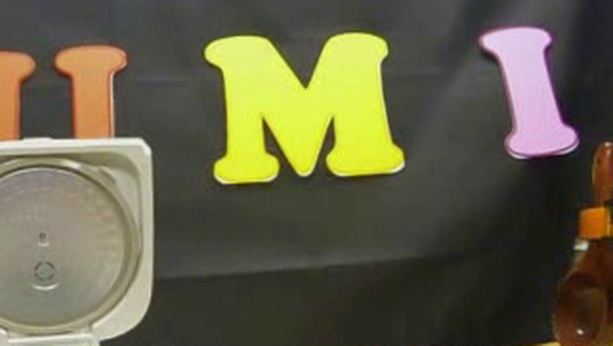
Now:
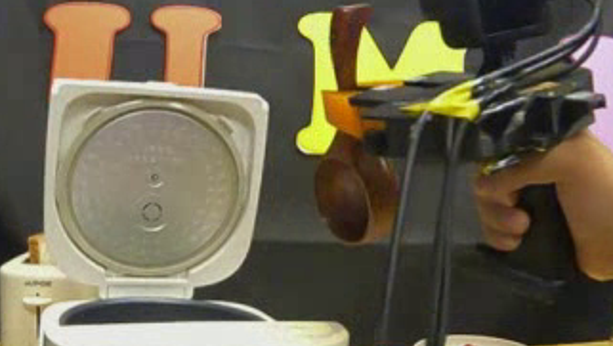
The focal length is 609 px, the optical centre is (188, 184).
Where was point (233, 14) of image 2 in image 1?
[138, 48]
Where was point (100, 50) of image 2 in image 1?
[6, 100]
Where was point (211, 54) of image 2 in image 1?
[118, 92]
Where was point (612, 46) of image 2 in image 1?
[535, 37]
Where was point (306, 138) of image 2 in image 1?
[224, 168]
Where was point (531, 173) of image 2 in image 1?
moved
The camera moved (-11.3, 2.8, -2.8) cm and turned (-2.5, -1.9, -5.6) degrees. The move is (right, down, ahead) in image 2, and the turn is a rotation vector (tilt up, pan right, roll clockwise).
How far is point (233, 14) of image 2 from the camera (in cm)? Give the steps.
Match in image 1: (138, 48)
Lens distortion: too large to triangulate
Estimated depth ≈ 108.6 cm
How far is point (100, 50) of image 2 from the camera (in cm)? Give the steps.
Match in image 1: (6, 100)
Lens distortion: too large to triangulate
Estimated depth ≈ 107.3 cm
